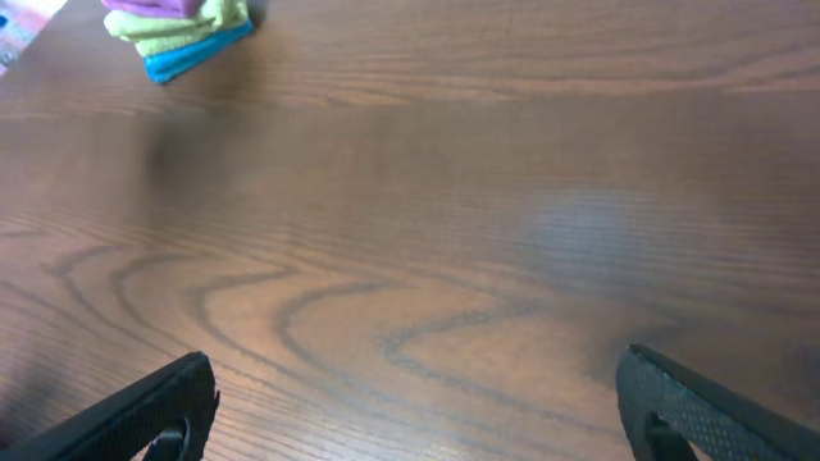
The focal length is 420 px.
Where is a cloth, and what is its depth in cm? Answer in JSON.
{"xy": [158, 36], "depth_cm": 51.3}
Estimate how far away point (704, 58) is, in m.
0.318
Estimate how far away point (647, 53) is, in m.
0.337
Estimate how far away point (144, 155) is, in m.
0.497
